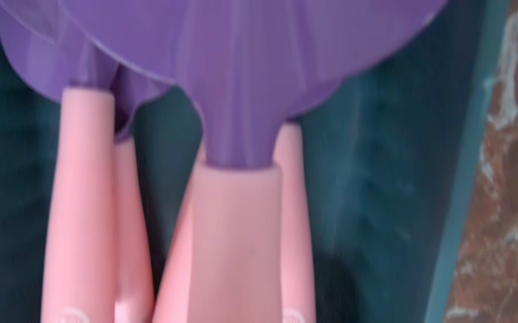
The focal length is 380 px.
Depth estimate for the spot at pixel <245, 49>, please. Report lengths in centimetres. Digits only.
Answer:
6.6
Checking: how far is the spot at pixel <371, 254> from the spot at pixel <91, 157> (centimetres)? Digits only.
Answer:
11.5
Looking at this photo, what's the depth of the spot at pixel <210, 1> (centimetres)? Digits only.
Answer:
6.6
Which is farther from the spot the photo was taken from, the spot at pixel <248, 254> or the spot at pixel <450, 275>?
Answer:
spot at pixel <450, 275>
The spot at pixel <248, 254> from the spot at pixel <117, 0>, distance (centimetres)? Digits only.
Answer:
4.8
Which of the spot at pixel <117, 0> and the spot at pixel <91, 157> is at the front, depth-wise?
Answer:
spot at pixel <117, 0>
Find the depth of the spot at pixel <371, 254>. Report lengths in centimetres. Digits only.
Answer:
16.1
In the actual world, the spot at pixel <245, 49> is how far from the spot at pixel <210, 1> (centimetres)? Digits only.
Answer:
1.0
